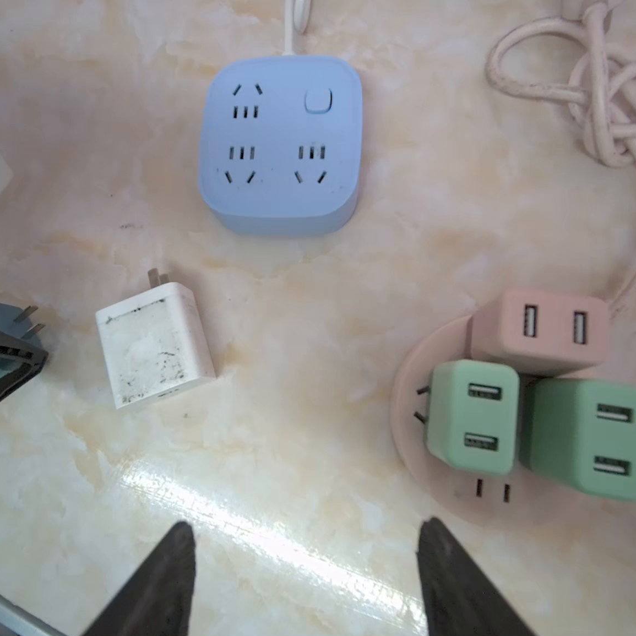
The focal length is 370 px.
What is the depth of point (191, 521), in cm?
22.5
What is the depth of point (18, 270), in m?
0.264
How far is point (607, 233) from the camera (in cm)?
21.9
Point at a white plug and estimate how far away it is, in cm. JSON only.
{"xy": [155, 342], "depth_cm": 21.1}
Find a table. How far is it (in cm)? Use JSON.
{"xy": [349, 275], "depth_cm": 23.4}
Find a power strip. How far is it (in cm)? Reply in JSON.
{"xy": [282, 142], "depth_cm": 21.9}
